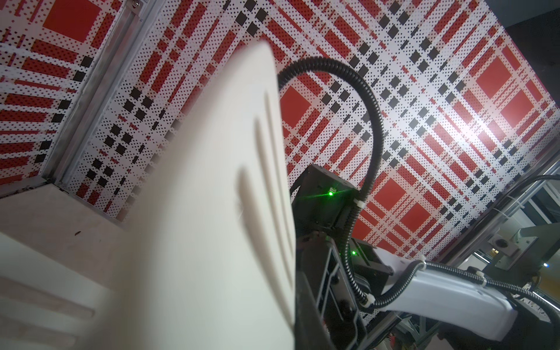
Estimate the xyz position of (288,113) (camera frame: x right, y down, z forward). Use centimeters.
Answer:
(1.1, -14.0, 49.5)

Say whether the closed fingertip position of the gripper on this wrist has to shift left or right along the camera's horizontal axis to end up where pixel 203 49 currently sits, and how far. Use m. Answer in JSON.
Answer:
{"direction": "left", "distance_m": 0.185}

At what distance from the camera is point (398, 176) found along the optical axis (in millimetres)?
553

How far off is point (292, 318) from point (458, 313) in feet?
1.095

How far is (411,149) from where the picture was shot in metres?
0.535

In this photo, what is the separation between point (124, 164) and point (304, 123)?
472 millimetres

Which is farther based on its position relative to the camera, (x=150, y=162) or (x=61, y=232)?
(x=150, y=162)

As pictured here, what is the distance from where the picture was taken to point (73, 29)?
0.349 meters

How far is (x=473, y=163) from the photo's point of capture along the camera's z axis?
55.6 cm

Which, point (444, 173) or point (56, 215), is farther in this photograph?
point (444, 173)

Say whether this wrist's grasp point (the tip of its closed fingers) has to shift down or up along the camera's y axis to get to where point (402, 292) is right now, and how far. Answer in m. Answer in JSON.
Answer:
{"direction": "down", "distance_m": 0.092}

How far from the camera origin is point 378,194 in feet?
1.851

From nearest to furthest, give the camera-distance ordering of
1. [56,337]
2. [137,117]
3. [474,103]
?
[56,337] → [137,117] → [474,103]

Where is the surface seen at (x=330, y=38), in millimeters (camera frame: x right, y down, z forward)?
(107, -292, 459)

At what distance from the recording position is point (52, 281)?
12.83 inches

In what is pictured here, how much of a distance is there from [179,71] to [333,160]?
0.429 m

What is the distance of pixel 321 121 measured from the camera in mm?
503

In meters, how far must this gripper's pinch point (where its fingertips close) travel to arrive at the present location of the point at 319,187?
0.128

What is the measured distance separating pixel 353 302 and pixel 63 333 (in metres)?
0.429

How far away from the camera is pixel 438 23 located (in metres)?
0.460

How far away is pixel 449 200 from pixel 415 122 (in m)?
0.254

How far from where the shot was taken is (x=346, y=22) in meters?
0.452

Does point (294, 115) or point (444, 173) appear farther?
point (444, 173)

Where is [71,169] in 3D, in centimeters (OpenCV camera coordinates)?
(-53.4, -0.8, 49.1)

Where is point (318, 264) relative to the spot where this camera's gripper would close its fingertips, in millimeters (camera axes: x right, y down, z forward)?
(23, 5, 34)

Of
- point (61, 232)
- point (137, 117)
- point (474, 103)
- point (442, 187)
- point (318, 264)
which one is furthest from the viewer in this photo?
point (442, 187)

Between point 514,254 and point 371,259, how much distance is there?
0.666 meters
